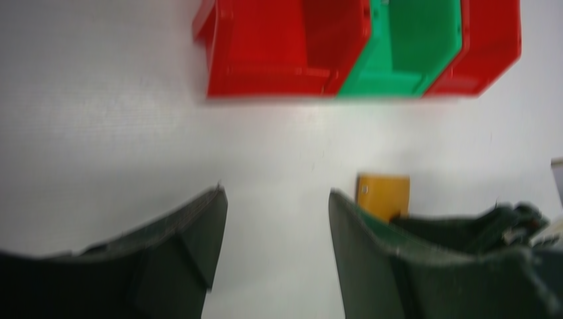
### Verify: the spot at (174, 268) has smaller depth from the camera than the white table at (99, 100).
yes

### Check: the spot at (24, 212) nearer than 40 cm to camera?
yes

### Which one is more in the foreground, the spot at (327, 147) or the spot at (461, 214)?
the spot at (327, 147)

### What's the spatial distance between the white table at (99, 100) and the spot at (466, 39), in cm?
32.7 cm

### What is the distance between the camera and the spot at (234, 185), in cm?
25.5 cm

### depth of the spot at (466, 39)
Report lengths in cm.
27.8 cm

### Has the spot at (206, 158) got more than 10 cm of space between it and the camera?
yes

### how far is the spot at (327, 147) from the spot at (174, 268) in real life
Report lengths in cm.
23.6 cm

